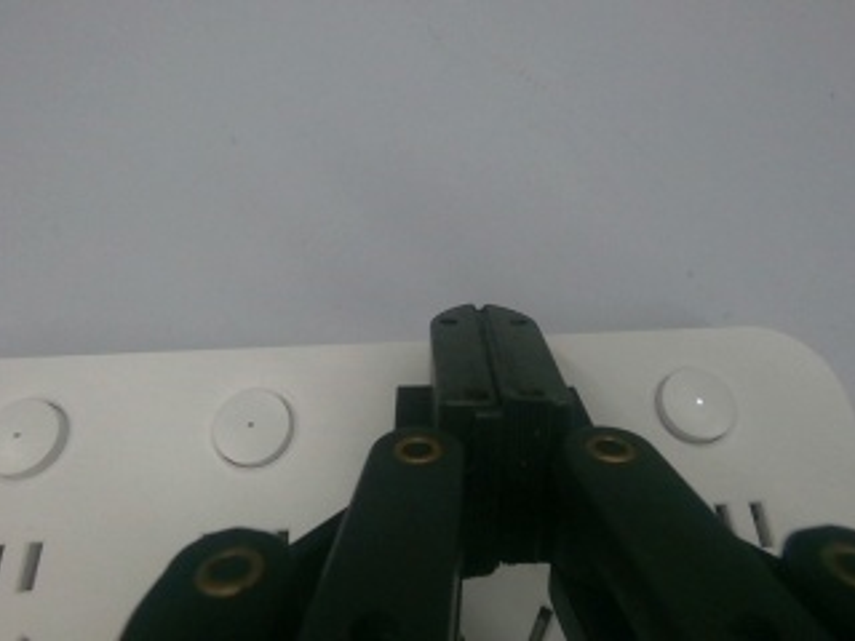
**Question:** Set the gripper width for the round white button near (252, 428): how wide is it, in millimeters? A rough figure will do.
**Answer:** 14

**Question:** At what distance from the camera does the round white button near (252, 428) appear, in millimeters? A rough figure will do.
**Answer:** 106

